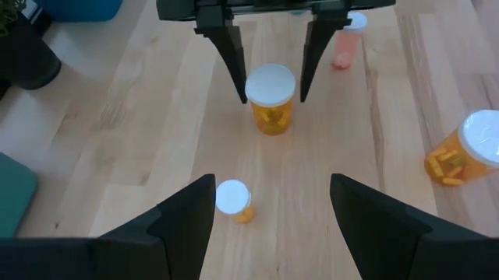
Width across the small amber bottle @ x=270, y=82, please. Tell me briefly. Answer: The small amber bottle @ x=270, y=82: about 3.6 centimeters.
